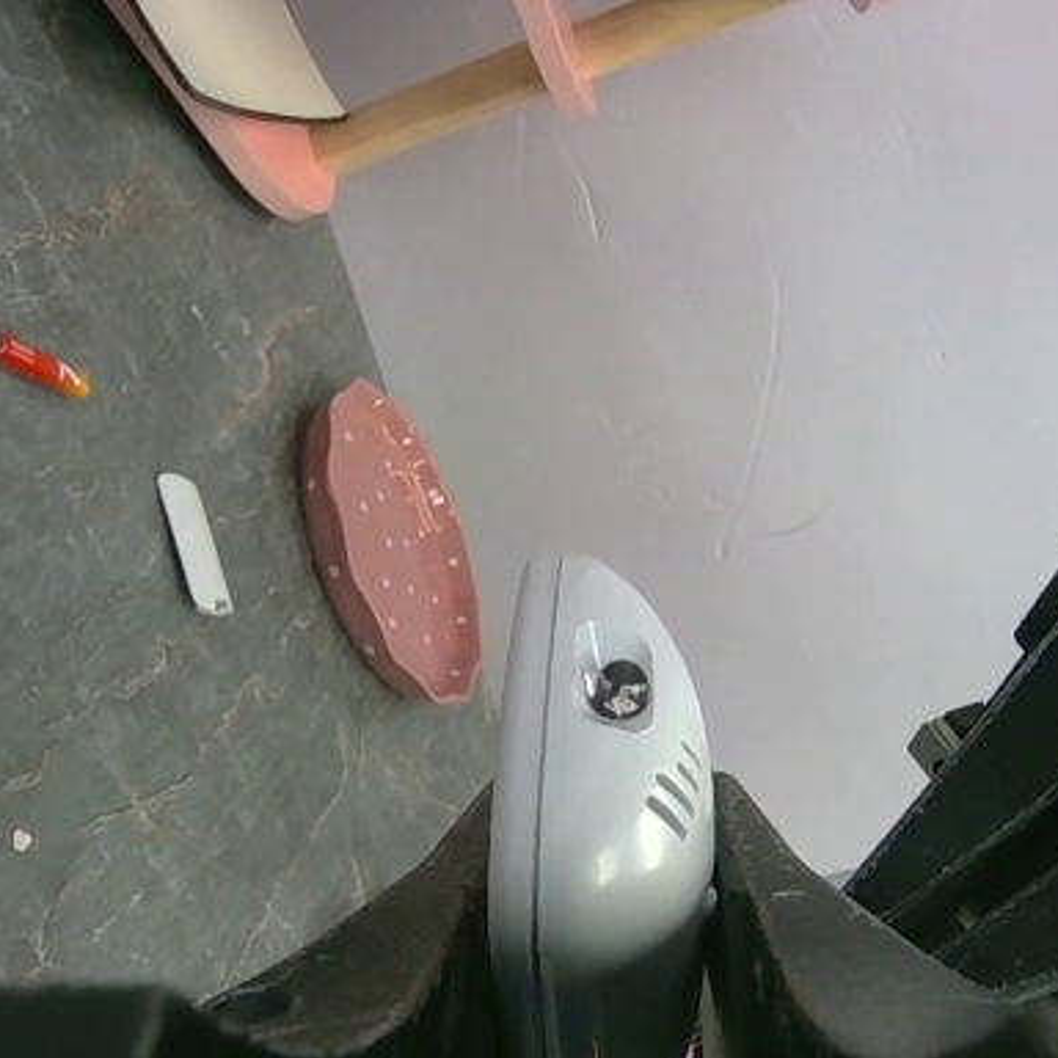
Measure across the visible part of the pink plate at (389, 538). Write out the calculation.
Actual size ≈ 18.3 cm
Edge pixels: (337, 392), (441, 703)
Apparent size = √((441 - 337)² + (703 - 392)²) = 328 px
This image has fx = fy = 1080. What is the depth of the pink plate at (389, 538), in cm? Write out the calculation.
Distance from the camera = focal length × actual size / apparent size = 1080 × 18.3 / 328 = 60.3 cm
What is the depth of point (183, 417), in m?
0.468
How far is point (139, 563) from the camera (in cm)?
41.1
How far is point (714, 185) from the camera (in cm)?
71.6
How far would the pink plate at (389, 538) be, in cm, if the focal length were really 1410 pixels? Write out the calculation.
Distance from the camera = focal length × actual size / apparent size = 1410 × 18.3 / 328 = 78.7 cm
